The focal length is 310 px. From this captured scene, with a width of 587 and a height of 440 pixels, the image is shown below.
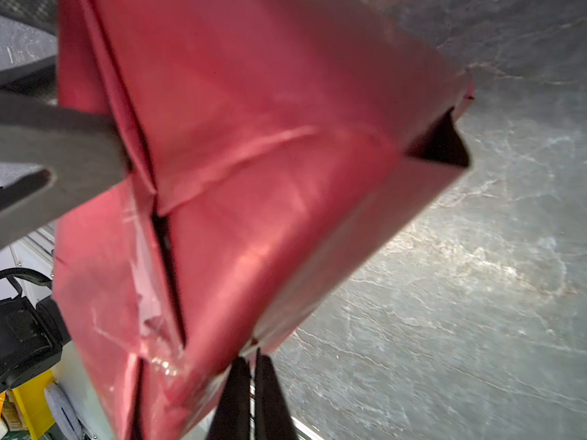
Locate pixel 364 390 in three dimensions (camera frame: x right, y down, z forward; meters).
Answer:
(0.048, 0.111, 0.240)

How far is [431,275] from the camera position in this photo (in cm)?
18.3

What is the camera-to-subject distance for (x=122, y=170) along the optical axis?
2.66 inches

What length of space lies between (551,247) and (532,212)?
17 millimetres

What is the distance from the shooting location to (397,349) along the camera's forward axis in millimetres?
213

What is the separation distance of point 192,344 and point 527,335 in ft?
0.562

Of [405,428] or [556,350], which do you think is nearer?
[556,350]

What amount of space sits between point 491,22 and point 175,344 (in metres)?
0.155

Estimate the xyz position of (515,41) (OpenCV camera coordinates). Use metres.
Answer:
(0.084, -0.065, 0.129)

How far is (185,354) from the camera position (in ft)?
0.226

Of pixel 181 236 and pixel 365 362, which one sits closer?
pixel 181 236

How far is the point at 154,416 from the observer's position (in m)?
0.088

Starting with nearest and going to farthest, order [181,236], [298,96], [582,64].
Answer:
[298,96], [181,236], [582,64]

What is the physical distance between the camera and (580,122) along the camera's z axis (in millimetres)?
132

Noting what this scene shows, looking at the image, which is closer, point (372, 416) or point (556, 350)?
point (556, 350)

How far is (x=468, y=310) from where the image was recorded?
18.2 centimetres

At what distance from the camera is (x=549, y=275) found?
0.518ft

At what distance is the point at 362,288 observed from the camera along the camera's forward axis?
20.6 centimetres

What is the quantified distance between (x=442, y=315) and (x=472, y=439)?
0.262 feet

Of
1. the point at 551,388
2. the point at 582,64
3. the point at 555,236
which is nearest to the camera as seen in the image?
the point at 582,64

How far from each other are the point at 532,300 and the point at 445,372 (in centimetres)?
6.5

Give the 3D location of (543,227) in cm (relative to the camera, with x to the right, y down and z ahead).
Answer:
(10.5, 0.2, 15.1)

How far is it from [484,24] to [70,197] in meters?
0.157
